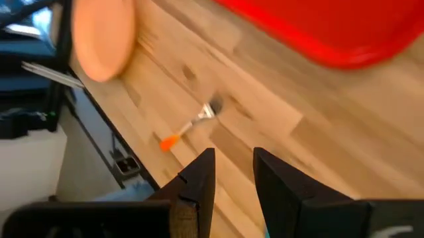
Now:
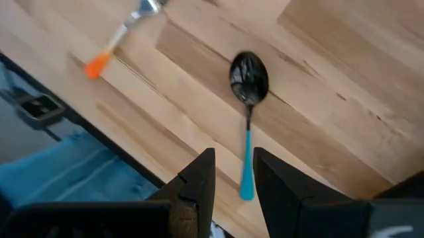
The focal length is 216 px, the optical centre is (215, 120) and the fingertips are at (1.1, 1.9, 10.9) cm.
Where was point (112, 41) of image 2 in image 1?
[181, 130]
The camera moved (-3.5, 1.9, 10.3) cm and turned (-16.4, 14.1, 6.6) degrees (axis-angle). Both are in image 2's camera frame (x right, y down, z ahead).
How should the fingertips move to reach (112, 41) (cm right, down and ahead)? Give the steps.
In image 1: (181, 130)
Lens distortion: small
Without the rotation = (181, 130) rotated by (16.4, -14.1, -6.6) degrees = (119, 73)
Disparity in y = 73 − 41 = 32 px
Pixels from centre = 73 − 120 = -47 px
Depth = (focal length × move down − pixels from centre × move ahead) / disparity = (216 × 1.9 − (-47) × 10.3) / 32 = (410.4 − (-484.1)) / 32 = 894.5 / 32 = 28.0 cm
Right of the camera ≈ -13.5 cm
Down from the camera ≈ -10.3 cm
Offset = (right, down, depth) − fingertips = (-13.5, -10.3, 28.0) − (1.1, 1.9, 10.9) = (-14.6, -12.2, 17.1) cm
If I closed now, would that point be between the fingertips? no
